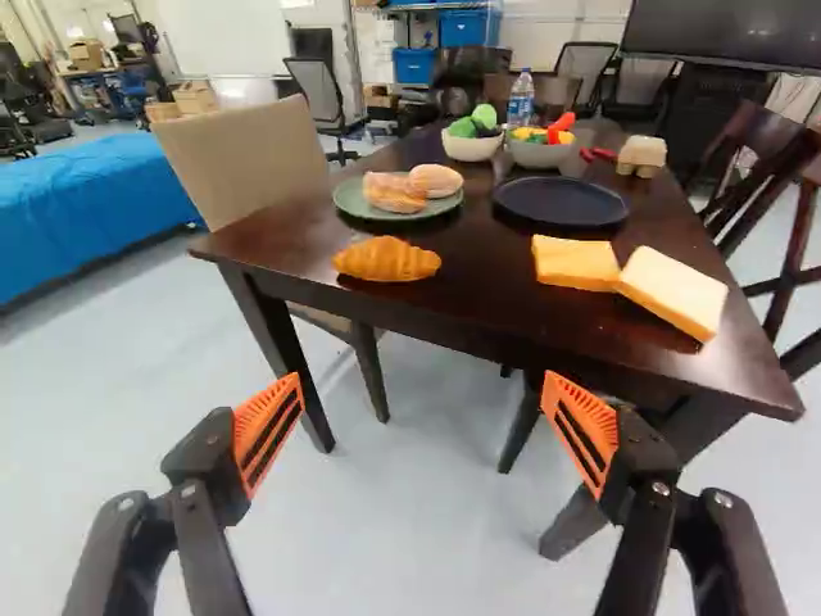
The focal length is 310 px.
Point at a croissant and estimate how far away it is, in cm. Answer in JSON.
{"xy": [386, 258], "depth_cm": 38.4}
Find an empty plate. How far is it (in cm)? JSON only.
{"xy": [562, 200], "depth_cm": 60.7}
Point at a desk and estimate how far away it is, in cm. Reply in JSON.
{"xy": [513, 308], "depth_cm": 36.5}
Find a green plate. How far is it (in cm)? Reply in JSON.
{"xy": [349, 200], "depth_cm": 58.2}
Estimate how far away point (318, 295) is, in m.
0.418
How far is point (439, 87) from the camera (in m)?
2.731
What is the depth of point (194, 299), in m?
1.539
